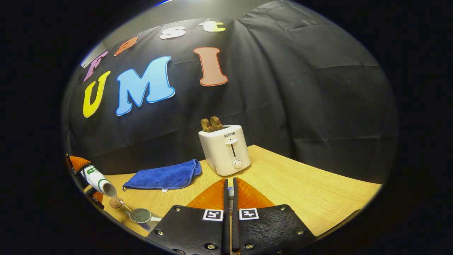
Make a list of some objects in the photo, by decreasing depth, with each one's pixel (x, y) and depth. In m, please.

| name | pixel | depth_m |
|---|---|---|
| colorful letter cutout | [213, 75] | 0.568 |
| colorful letter cutout | [155, 75] | 0.443 |
| blue towel | [180, 176] | 0.330 |
| white toaster | [225, 150] | 0.315 |

